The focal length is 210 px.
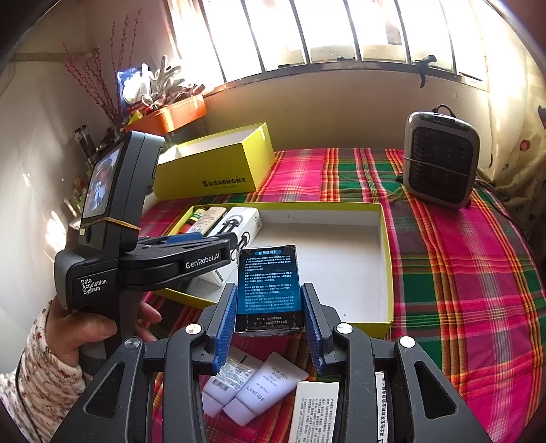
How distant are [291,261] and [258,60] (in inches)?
24.87

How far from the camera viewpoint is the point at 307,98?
0.492m

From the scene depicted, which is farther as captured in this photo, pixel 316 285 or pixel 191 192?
pixel 191 192

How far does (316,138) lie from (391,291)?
0.525 m

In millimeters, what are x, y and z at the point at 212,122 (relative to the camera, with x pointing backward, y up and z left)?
(-634, 388, 204)

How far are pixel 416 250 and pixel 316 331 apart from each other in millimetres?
197

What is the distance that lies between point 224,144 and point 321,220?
0.332 metres

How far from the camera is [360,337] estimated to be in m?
0.069

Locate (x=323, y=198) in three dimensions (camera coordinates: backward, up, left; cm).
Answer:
(-31.6, 5.5, -8.0)

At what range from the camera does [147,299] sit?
0.241 metres

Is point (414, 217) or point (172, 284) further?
point (414, 217)

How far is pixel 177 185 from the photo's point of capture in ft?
1.359

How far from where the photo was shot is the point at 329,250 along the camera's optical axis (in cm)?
23.5

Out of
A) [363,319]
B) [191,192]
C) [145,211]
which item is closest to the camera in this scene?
[363,319]

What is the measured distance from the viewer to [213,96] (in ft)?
1.882

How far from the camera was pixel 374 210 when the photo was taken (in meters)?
0.231

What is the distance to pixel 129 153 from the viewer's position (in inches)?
3.85

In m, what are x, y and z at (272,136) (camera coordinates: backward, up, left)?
(-0.603, 0.303, -0.002)

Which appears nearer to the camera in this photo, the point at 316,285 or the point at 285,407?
the point at 285,407

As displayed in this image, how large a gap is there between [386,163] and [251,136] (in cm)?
27.3

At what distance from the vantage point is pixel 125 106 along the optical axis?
51.6cm

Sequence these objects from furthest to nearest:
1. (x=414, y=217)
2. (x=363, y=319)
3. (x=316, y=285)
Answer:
(x=414, y=217), (x=316, y=285), (x=363, y=319)

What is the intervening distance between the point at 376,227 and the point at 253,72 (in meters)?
0.576
